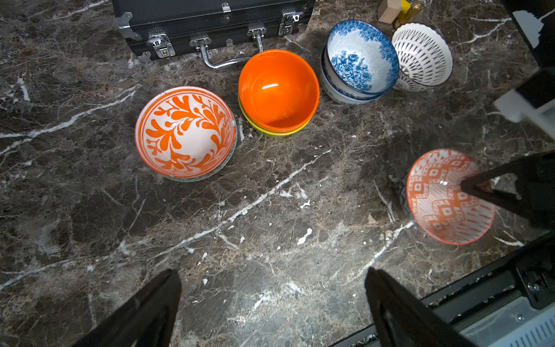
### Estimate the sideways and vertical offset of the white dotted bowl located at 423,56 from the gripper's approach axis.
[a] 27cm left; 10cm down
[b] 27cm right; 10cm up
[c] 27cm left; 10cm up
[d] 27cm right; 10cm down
b

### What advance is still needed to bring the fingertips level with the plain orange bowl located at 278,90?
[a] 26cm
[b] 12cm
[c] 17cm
a

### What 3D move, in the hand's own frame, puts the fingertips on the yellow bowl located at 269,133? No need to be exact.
0cm left; 1cm up; 19cm forward.

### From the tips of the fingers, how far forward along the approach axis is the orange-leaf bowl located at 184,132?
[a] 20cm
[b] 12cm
a

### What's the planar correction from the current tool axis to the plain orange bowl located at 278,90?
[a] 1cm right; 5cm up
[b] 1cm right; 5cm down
a

